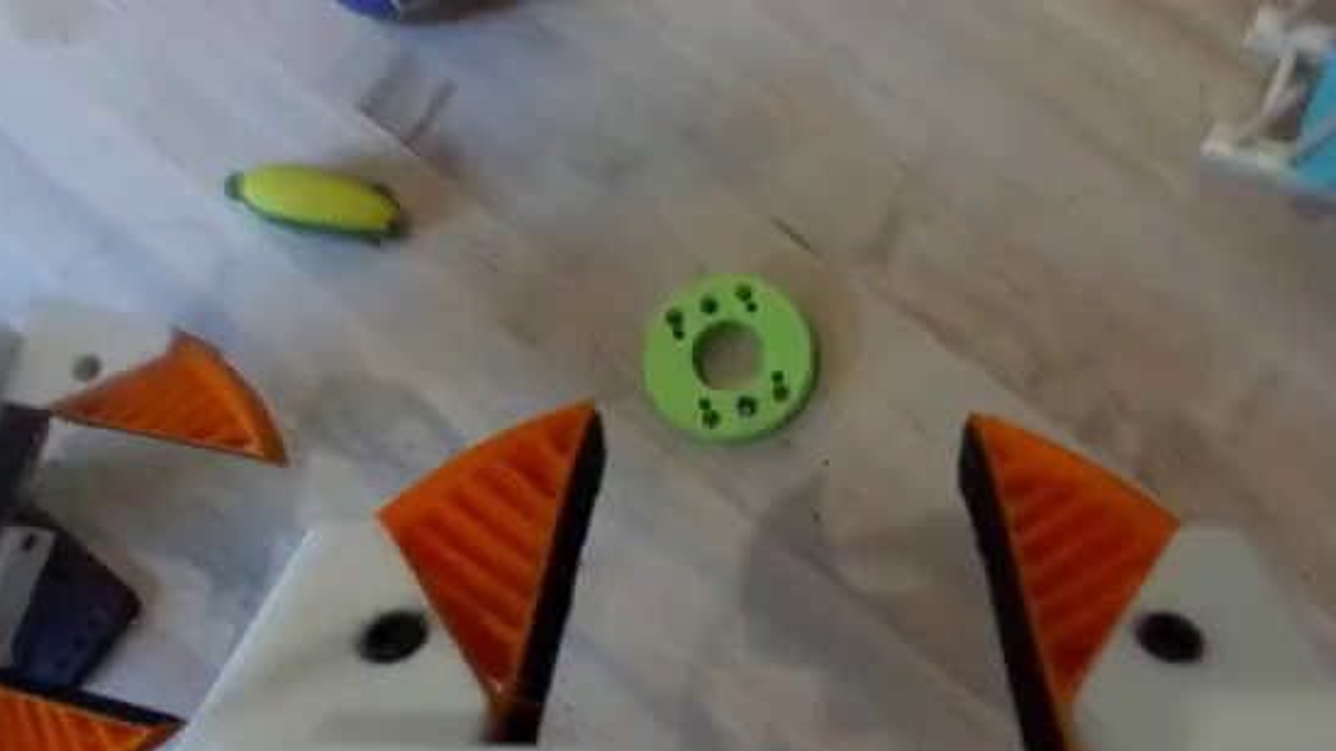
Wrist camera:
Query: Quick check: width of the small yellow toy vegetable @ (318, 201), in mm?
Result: I'd estimate 36 millimetres.
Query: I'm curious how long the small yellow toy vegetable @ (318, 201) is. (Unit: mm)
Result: 100 millimetres.
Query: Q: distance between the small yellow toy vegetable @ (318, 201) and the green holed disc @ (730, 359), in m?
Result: That's roughly 0.241 metres.
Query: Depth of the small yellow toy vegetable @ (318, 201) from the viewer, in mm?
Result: Maybe 486 millimetres.
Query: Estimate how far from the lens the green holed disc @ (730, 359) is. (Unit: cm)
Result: Approximately 48.3 centimetres.
